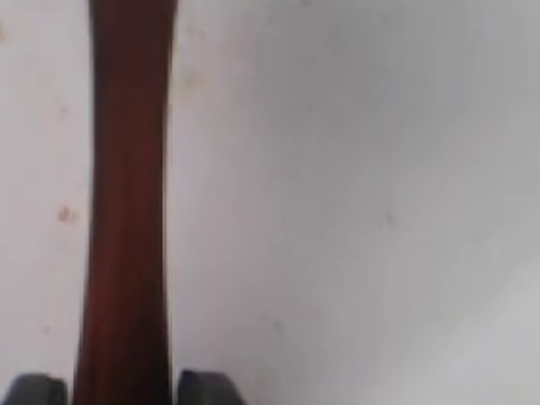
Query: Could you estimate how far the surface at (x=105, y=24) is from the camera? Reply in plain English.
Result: In this image, the depth of the surface at (x=105, y=24) is roughly 91 mm.
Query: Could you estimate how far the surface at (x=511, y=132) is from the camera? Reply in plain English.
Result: In this image, the depth of the surface at (x=511, y=132) is roughly 160 mm.
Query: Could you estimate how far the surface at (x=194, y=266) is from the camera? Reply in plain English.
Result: In this image, the depth of the surface at (x=194, y=266) is roughly 144 mm.
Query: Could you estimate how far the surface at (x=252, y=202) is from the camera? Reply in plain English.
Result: In this image, the depth of the surface at (x=252, y=202) is roughly 146 mm.
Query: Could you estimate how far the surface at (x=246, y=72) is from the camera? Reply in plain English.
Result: In this image, the depth of the surface at (x=246, y=72) is roughly 144 mm.
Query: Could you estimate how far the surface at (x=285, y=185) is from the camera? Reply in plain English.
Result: In this image, the depth of the surface at (x=285, y=185) is roughly 147 mm.
